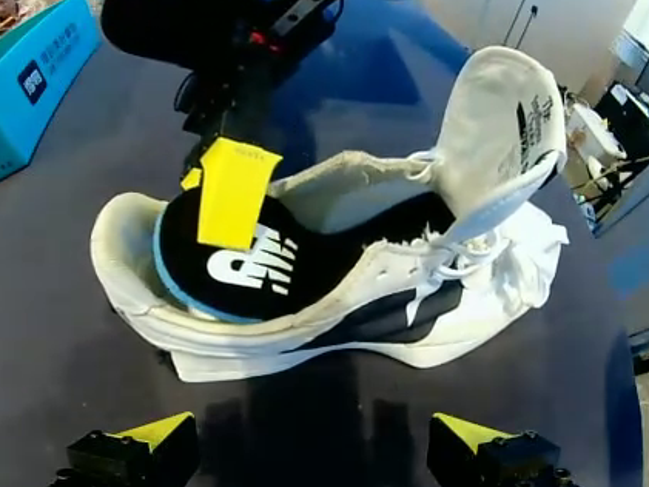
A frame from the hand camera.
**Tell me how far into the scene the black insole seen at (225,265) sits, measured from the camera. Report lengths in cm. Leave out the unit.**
12

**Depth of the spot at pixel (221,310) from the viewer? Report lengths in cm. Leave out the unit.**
12

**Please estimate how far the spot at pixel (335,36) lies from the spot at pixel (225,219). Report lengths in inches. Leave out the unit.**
17

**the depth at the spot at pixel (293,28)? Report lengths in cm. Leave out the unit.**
12

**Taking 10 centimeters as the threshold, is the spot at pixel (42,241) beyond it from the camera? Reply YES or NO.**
YES

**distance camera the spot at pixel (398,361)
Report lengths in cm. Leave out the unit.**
20

